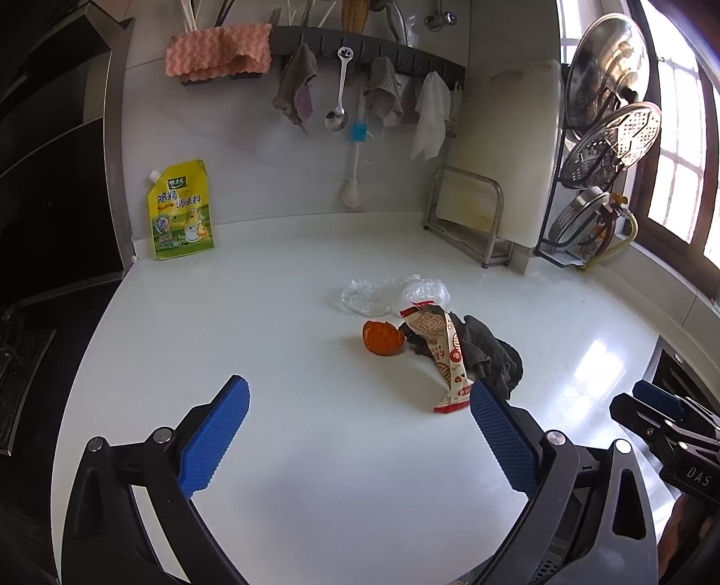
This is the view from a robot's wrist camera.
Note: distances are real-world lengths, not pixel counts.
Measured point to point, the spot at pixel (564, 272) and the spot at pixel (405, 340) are 53.5 centimeters apart.
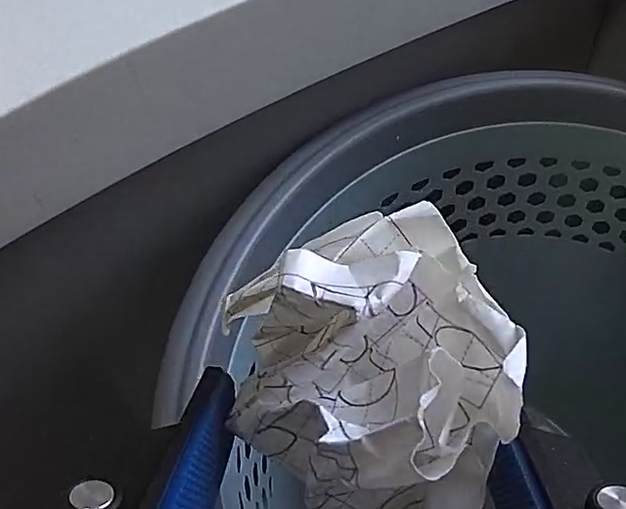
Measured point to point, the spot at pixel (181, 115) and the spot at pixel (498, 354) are 10.0 centimeters apart.
